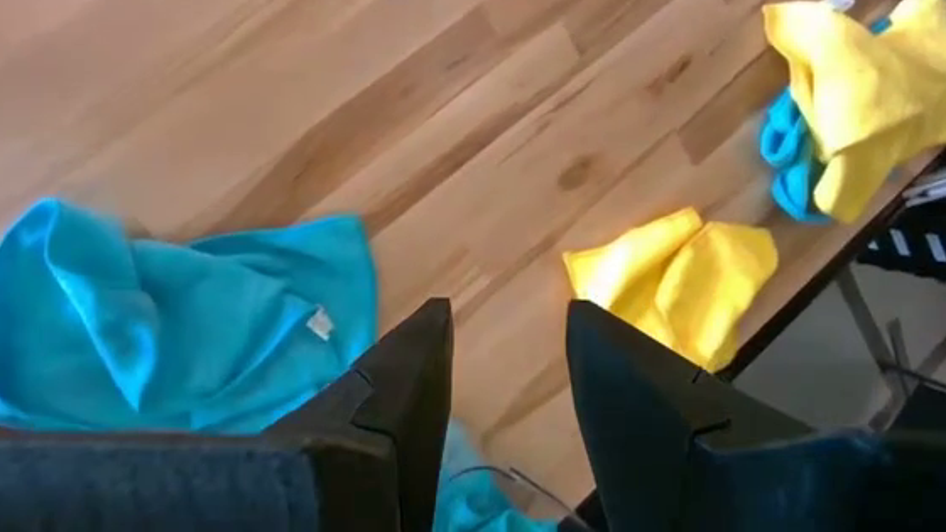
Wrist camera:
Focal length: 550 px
Operator question: how far should I jog the arm left/right and up/down to center on the teal microfiber towel at (x=137, y=335)? Round it.
=> Translate 0.21 metres to the left and 0.11 metres down.
The white label at (x=321, y=326) closer than 0.4 metres to the fingertips?
=> Yes
